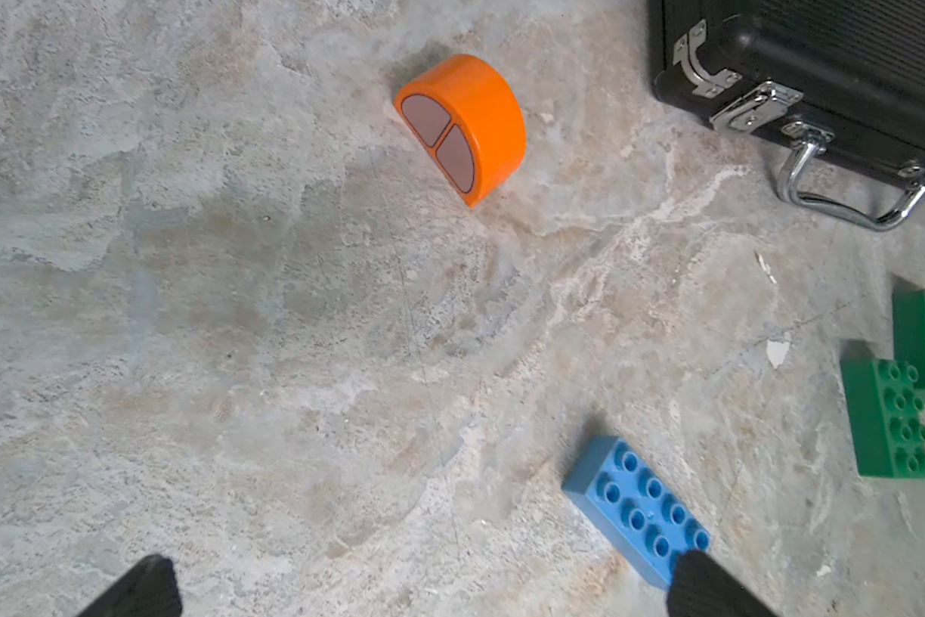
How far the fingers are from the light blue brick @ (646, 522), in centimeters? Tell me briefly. Looks like 17.2 cm.
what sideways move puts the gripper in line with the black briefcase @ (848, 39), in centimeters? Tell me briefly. For the black briefcase @ (848, 39): 23.8 cm to the right.
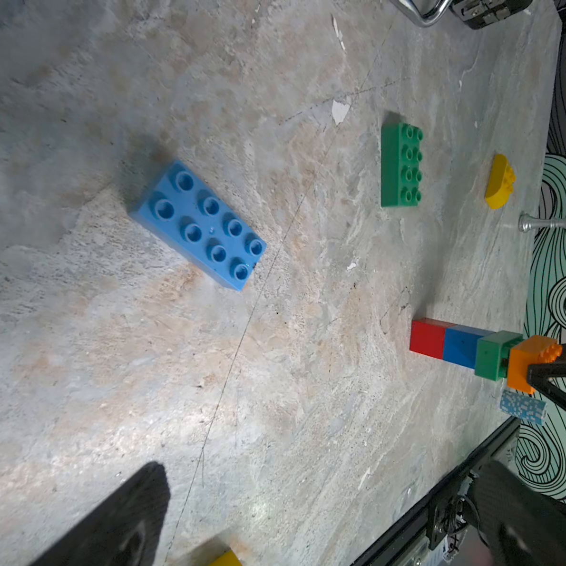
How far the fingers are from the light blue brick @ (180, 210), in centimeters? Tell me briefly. Looks like 12.7 cm.
